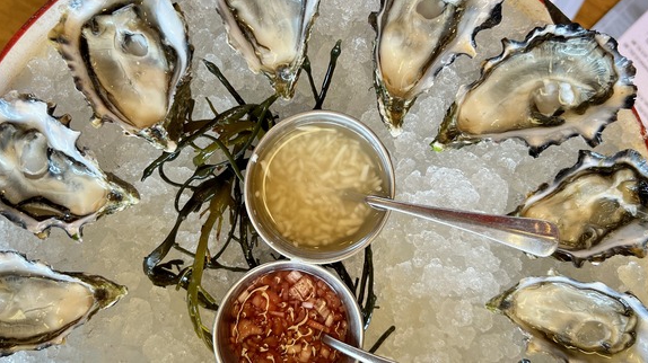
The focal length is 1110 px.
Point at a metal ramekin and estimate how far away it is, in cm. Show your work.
Location: (263, 215)
Endpoints: (295, 258), (334, 112)
Size in the image = sqrt((334 - 295)**2 + (258 - 112)**2) = 151 px
Real size ~ 6.7 cm
Depth = focal length * real size / size in the image = 1110 * 6.7 / 151 = 49.3 cm
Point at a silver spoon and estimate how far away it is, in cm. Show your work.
Location: (484, 224)
Endpoints: (365, 197), (557, 240)
Size in the image = sqrt((557 - 365)**2 + (240 - 197)**2) = 197 px
Real size ~ 7.9 cm
Depth = focal length * real size / size in the image = 1110 * 7.9 / 197 = 44.5 cm
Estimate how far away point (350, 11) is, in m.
0.513
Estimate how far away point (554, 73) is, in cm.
50.5
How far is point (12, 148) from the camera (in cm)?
49.7
